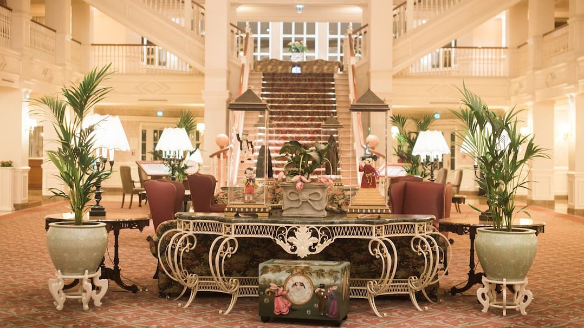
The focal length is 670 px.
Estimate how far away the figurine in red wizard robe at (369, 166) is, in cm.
560.5
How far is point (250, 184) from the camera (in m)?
5.676
